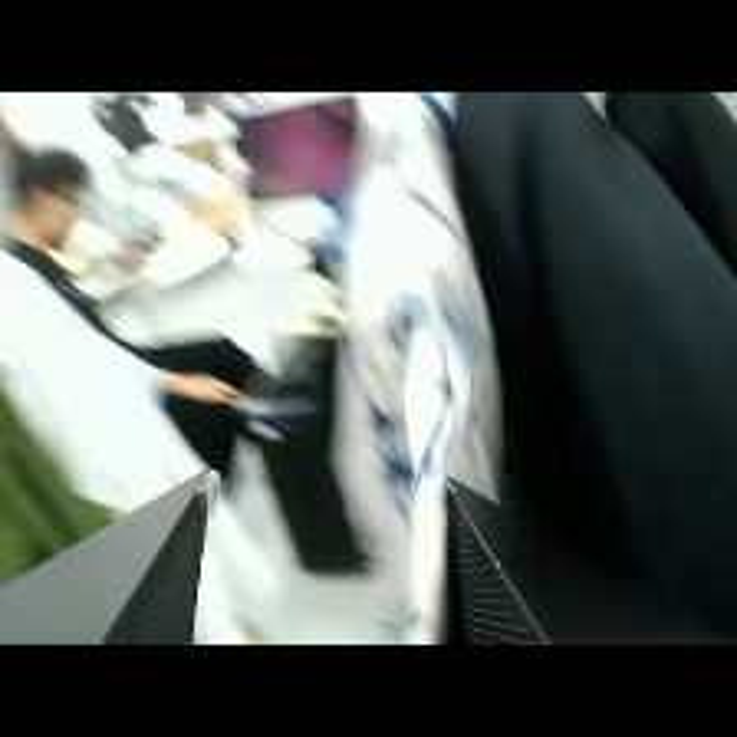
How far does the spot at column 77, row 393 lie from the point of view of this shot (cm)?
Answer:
About 70.2 centimeters from the camera.
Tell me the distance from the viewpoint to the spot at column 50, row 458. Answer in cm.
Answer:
It's roughly 65.0 centimeters from the lens.
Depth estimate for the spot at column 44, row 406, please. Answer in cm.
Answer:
66.3 centimeters.
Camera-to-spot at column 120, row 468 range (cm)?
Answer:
71.6 centimeters.
